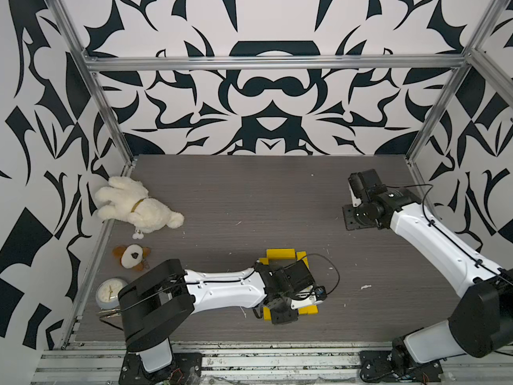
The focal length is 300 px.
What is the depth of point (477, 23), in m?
0.876
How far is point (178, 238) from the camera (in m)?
1.002
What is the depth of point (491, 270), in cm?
45.3
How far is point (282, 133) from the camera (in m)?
1.191
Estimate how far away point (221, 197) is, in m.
1.099
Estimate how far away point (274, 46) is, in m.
0.934
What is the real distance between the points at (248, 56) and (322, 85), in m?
0.275
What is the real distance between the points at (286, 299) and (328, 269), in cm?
27.0
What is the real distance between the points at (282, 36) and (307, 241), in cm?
66.4
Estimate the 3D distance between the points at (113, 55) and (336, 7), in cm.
68.5
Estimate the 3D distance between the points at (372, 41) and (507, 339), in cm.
81.8
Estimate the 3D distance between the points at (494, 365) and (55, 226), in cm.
124.2
